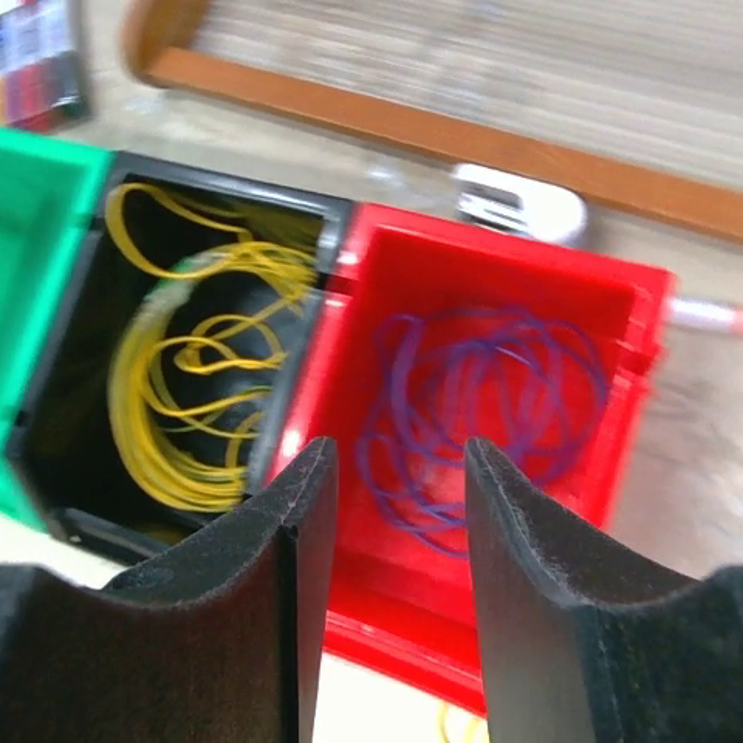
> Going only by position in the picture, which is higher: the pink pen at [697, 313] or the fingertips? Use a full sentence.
The pink pen at [697, 313] is higher in the picture.
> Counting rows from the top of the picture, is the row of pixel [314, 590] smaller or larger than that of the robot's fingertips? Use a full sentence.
The row number is larger for pixel [314, 590].
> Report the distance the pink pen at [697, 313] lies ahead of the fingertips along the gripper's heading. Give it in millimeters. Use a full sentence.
Along where the gripper points, the separation between its tips and the pink pen at [697, 313] is 127 mm.
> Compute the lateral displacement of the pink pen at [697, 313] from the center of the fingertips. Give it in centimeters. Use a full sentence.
The lateral offset of the pink pen at [697, 313] from the gripper fingertips is 13.0 cm right.
